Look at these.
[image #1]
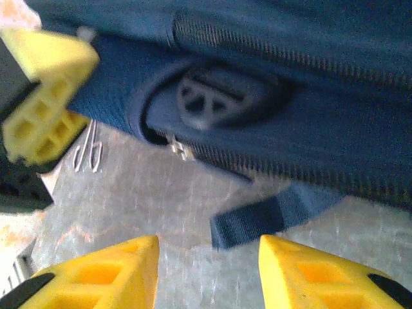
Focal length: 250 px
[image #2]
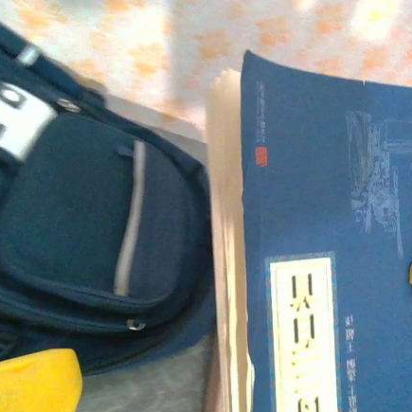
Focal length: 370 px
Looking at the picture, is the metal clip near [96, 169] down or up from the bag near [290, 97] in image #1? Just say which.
down
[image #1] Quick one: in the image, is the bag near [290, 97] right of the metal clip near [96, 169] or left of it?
right
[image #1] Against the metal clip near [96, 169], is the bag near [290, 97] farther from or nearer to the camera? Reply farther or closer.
closer
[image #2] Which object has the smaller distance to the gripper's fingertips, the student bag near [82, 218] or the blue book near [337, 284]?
the blue book
